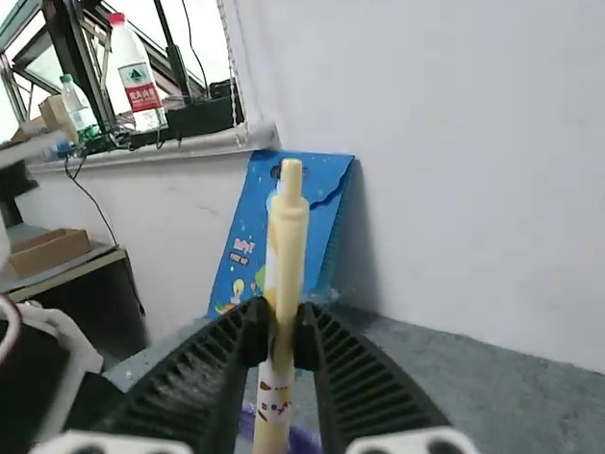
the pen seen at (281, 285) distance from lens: 12.5 cm.
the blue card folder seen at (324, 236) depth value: 51.0 cm.
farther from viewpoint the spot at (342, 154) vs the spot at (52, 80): The spot at (52, 80).
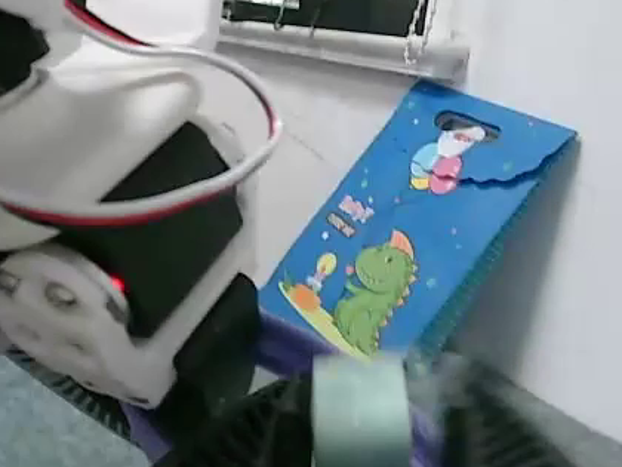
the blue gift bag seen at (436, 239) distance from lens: 52.8 cm.
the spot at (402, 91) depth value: 69.2 cm.
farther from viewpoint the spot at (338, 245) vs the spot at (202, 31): The spot at (338, 245).
